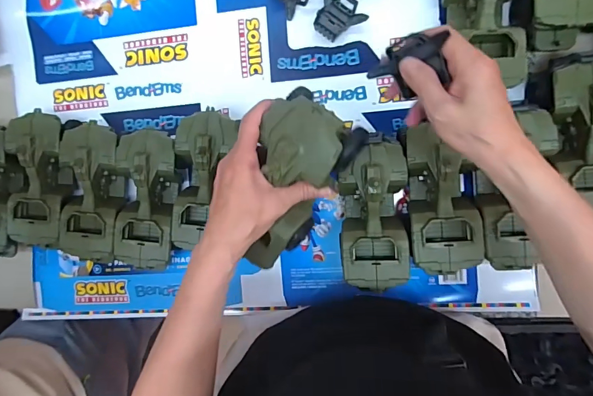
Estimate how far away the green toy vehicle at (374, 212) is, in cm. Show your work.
Edges: (371, 133), (376, 291)
Actual span ≈ 19.8 cm
Apparent span = √((376 - 371)² + (291 - 133)²) = 158 px
Focal length ≈ 390 px
Distance from the camera = focal length · actual span / apparent span = 390 · 19.8 / 158 = 48.9 cm
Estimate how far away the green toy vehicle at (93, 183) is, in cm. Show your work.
Edges: (93, 121), (92, 261)
Actual span ≈ 19.4 cm
Apparent span = √((93 - 92)² + (261 - 121)²) = 140 px
Distance from the camera = focal length · actual span / apparent span = 390 · 19.4 / 140 = 54.0 cm
